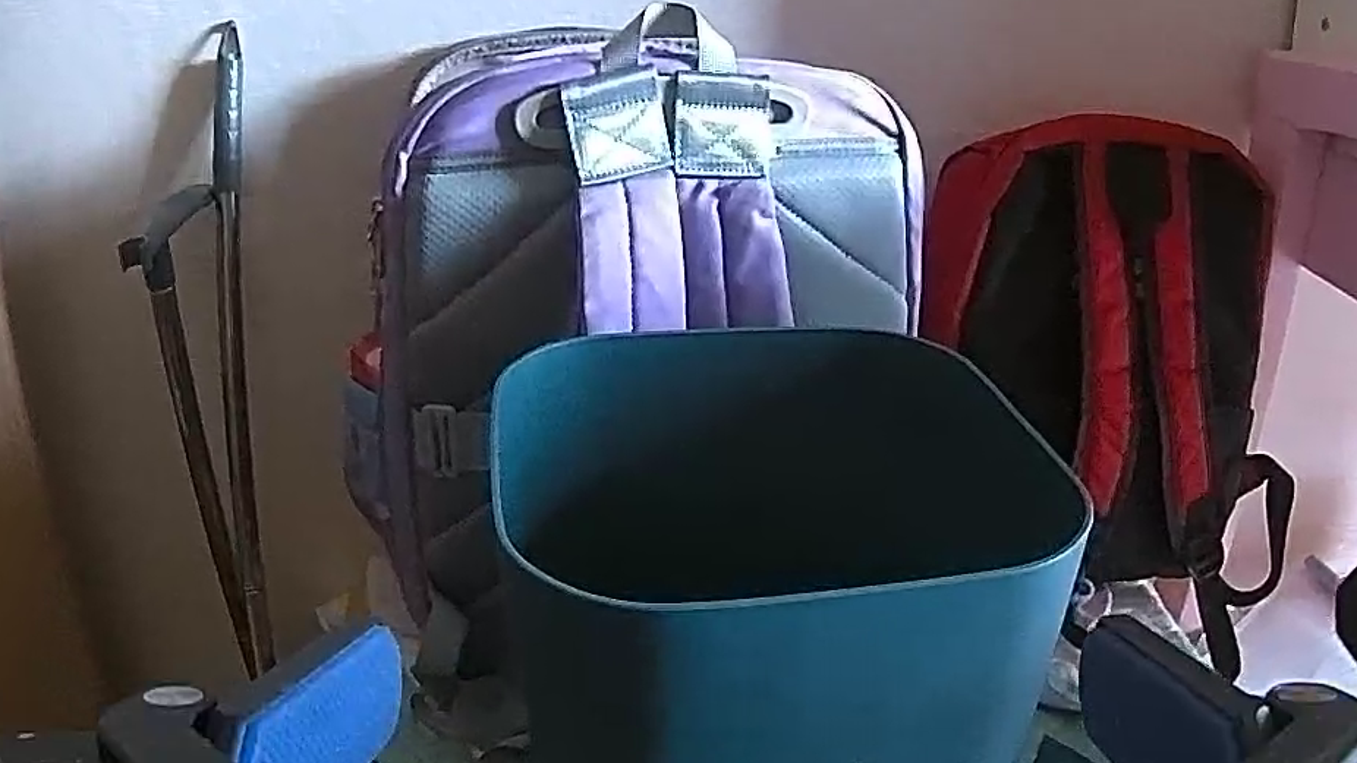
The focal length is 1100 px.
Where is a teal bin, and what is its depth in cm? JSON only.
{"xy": [777, 636], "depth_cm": 33.4}
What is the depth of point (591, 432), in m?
0.527
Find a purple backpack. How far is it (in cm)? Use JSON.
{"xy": [666, 208], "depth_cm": 54.1}
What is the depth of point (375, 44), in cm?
68.4
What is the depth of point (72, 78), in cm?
64.9
